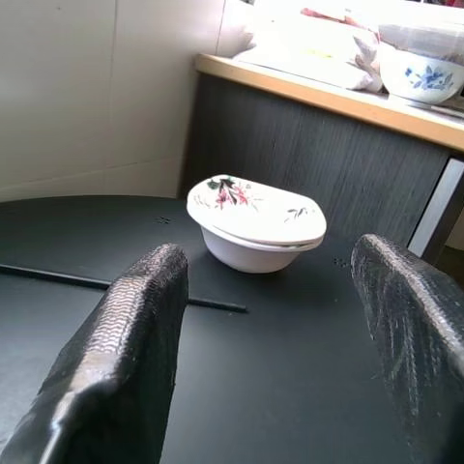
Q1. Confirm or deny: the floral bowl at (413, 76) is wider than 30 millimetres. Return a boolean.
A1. true

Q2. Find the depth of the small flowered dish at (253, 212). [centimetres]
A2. 44.7 centimetres

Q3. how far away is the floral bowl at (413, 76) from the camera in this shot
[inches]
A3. 19.8 inches

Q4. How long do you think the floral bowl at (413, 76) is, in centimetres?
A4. 10.6 centimetres

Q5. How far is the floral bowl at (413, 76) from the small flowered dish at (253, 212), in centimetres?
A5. 28.0 centimetres

